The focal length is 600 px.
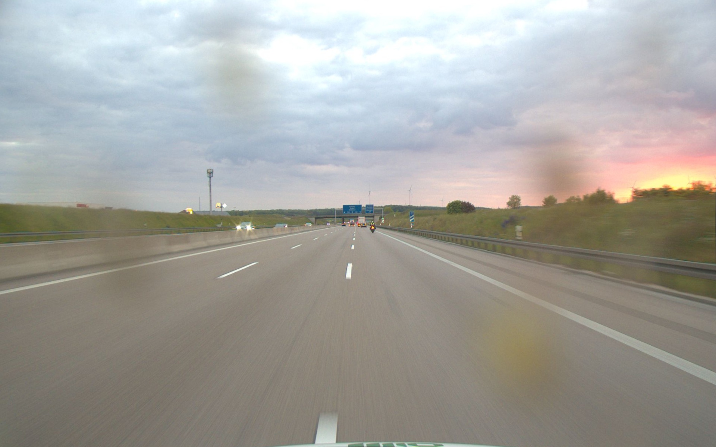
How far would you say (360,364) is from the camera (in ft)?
20.9

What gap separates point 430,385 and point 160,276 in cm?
1196

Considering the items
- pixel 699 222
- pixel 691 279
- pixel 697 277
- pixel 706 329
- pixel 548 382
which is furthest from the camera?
pixel 699 222

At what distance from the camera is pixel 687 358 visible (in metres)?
6.79

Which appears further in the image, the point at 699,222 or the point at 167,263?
the point at 167,263

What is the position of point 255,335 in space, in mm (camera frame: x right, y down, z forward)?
(-1452, 1473, 8067)

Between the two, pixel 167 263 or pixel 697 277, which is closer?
pixel 697 277

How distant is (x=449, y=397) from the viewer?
206 inches

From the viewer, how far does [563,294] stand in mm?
12615

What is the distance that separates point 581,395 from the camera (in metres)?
5.29

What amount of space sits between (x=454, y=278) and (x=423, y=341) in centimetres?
863

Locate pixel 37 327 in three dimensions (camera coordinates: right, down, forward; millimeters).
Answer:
(-4521, 1425, 8350)

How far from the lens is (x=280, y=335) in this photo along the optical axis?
315 inches

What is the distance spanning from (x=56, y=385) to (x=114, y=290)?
7853mm

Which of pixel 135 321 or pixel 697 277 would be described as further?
pixel 697 277

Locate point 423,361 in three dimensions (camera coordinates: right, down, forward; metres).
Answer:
(0.65, 1.47, 6.52)

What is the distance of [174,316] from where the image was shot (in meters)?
9.42

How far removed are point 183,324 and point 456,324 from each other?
13.0 ft

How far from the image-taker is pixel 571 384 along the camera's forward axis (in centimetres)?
565

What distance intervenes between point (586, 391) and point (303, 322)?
15.0 feet

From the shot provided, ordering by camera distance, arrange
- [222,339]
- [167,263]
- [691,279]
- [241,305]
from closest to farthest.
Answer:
[222,339], [241,305], [691,279], [167,263]

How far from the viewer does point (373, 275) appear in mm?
16576

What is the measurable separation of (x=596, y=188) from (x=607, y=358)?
66.2 meters
